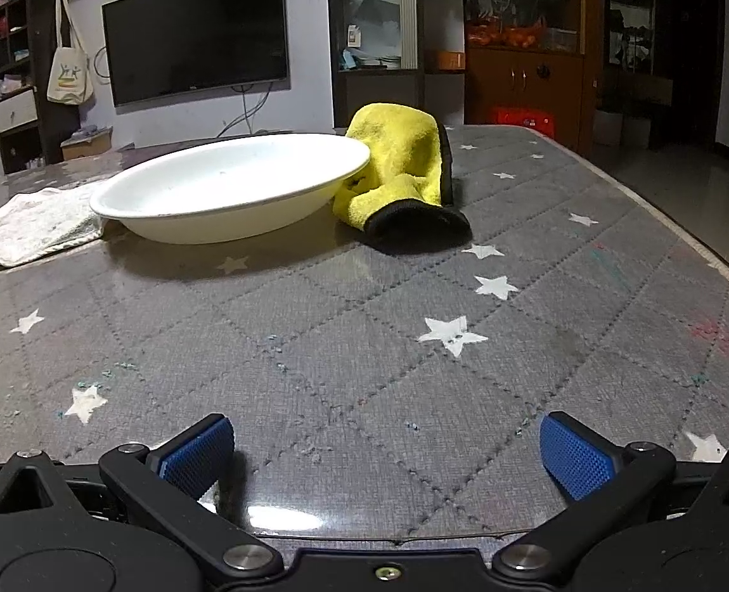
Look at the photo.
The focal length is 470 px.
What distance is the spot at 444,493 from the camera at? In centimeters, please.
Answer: around 13.8 cm
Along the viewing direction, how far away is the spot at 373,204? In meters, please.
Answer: around 0.291 m
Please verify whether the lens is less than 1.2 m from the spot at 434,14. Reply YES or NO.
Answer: NO
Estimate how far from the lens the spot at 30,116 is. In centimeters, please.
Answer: around 203.3 cm
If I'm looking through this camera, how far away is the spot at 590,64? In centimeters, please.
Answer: around 220.4 cm
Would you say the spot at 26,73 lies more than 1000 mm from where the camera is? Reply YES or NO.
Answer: YES
